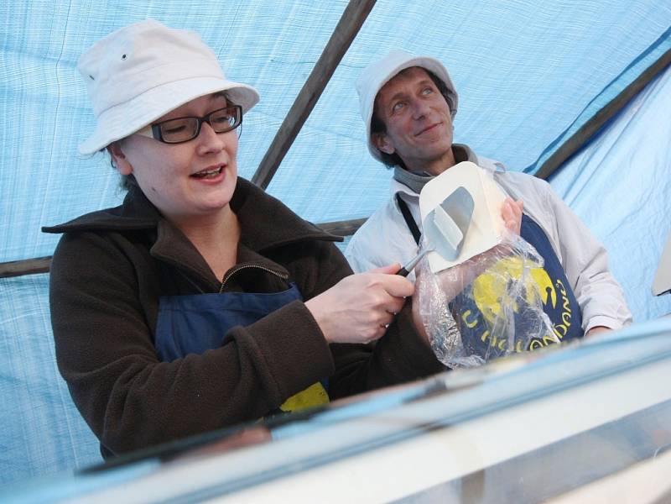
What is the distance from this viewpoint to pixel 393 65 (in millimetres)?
2525

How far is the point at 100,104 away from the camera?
4.71ft

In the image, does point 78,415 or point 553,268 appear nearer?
point 553,268

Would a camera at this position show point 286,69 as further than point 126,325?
Yes

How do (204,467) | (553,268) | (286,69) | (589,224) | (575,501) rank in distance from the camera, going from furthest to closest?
(589,224) > (286,69) > (553,268) > (575,501) > (204,467)

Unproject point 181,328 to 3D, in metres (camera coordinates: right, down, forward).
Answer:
(-0.26, 0.13, 1.37)

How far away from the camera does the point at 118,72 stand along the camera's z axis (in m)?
1.41

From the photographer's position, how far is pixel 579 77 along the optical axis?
3.53m

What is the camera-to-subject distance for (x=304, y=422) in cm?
52

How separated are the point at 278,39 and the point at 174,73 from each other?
1.33 metres

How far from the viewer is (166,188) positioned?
1424mm

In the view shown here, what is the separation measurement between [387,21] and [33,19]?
1216mm

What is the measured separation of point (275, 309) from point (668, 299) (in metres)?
2.21

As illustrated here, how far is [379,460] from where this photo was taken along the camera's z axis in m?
0.49

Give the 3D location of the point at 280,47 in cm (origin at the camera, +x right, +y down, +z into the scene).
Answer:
(-19, -69, 271)

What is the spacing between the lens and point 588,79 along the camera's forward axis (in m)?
3.56

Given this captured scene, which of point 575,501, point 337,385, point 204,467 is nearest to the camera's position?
point 204,467

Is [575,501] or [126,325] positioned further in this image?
[126,325]

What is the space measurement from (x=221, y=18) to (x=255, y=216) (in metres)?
1.14

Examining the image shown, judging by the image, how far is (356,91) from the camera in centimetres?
305

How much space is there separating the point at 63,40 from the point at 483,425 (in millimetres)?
2089

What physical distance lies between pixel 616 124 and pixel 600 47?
1.25ft

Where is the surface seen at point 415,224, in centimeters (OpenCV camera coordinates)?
(24, -8, 238)
